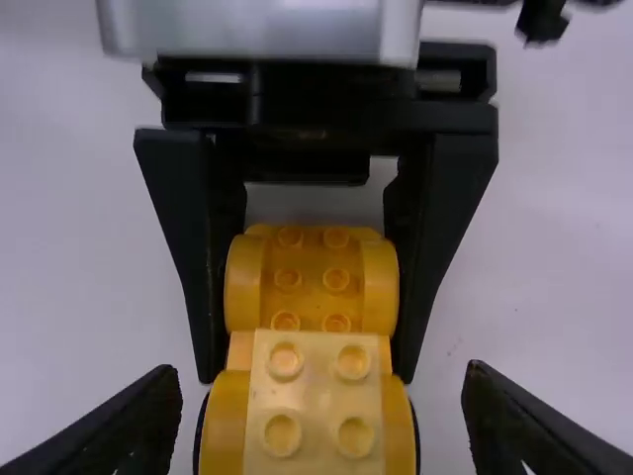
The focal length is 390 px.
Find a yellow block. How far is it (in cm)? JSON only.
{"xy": [295, 277], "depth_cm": 12.7}
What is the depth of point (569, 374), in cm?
14.2
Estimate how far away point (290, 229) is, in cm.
13.4
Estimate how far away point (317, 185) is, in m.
0.169
